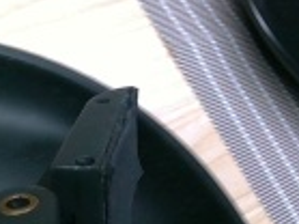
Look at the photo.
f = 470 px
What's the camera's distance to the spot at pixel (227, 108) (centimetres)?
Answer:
22.3cm
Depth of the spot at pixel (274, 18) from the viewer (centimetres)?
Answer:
25.7cm
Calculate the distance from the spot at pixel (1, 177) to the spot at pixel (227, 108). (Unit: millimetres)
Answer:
108mm
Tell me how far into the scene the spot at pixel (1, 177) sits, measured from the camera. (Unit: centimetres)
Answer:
16.7cm
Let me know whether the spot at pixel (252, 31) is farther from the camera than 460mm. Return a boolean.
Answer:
false
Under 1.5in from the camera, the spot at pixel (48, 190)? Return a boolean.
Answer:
false
